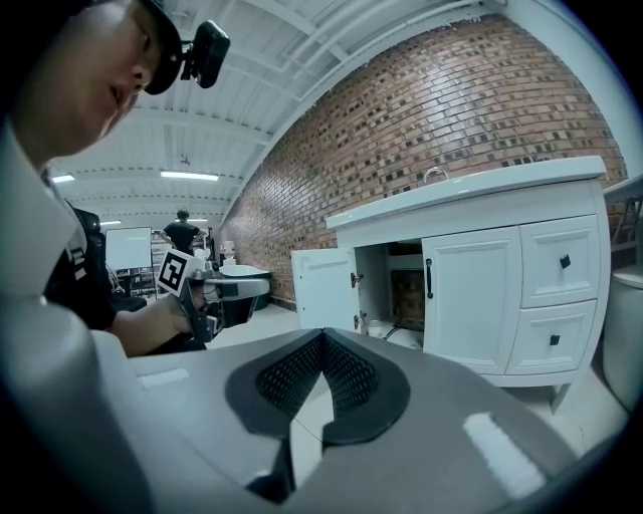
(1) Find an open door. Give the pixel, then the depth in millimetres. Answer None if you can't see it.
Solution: 327,289, 495 millimetres
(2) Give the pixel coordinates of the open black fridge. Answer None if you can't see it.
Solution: None
